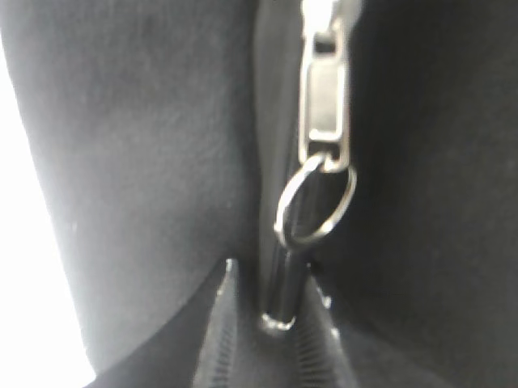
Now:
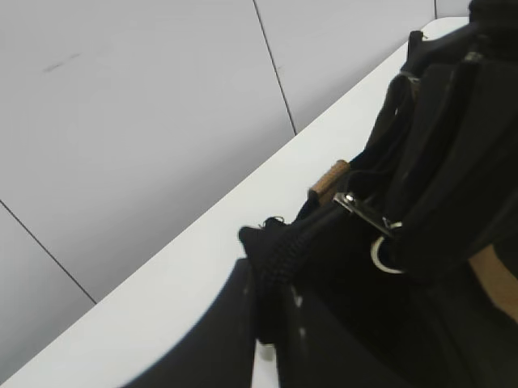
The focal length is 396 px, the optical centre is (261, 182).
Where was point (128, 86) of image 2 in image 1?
out of view
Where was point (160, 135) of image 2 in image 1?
out of view
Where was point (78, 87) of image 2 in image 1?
out of view
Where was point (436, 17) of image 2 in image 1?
out of view
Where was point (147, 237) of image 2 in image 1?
out of view
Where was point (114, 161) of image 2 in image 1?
out of view
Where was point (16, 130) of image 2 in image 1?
out of view
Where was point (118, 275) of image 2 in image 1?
out of view
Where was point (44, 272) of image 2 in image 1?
out of view
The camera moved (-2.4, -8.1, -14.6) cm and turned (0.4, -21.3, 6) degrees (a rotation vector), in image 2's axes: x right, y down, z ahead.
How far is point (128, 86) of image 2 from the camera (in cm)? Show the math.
Match in image 1: out of view, so can't triangulate
Estimated depth ≈ 55.3 cm
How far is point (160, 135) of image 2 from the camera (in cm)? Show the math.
Match in image 1: out of view, so can't triangulate
Estimated depth ≈ 60.6 cm
